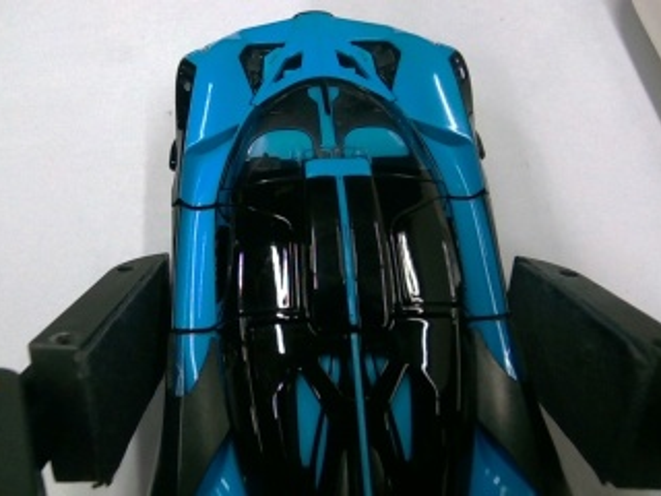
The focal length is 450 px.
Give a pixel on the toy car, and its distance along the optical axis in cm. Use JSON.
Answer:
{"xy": [335, 257], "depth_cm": 6.7}

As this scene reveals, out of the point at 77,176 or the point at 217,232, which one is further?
the point at 77,176

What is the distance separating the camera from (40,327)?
0.325 feet

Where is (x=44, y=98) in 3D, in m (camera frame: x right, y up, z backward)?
(-0.084, 0.044, -0.124)

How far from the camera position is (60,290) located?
0.339ft

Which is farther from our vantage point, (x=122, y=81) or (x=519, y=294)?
(x=122, y=81)

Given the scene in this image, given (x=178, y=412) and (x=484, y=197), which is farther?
(x=484, y=197)

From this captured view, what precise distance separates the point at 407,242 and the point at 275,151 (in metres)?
0.029

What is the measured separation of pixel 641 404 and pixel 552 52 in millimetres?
120

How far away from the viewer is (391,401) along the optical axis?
0.062m

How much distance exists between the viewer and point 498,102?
13.6cm

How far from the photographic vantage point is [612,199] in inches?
4.97

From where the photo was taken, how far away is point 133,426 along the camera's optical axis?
6.9 cm

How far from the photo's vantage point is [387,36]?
0.324ft

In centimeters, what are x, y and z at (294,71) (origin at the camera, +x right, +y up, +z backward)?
(-0.8, 3.6, -9.2)

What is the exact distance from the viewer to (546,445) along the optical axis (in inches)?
2.60

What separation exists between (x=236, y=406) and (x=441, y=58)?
8.0 cm
